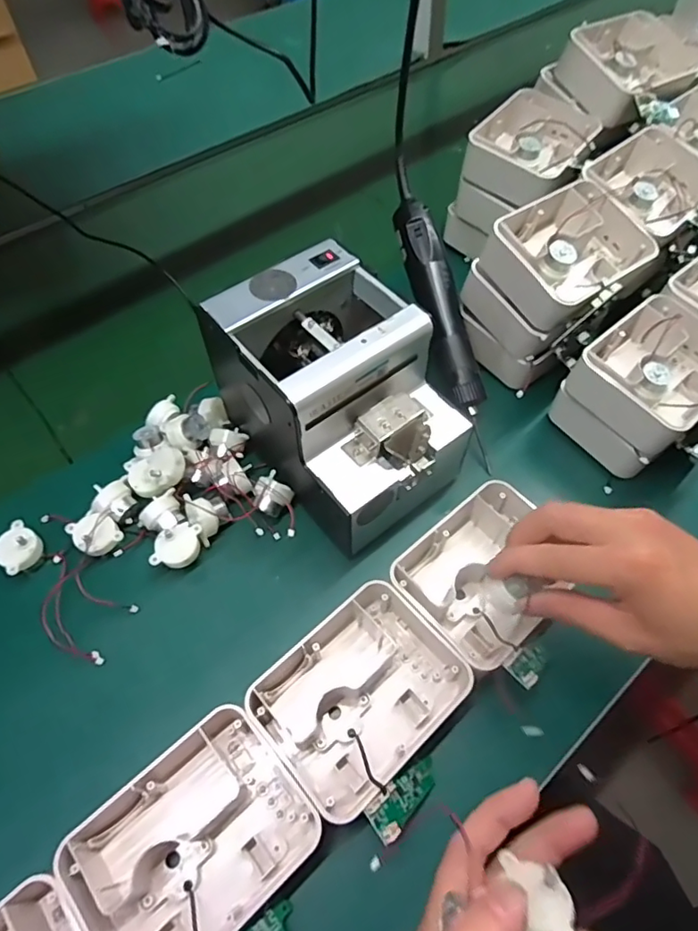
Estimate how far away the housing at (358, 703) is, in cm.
37.1
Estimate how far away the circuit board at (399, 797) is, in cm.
33.6
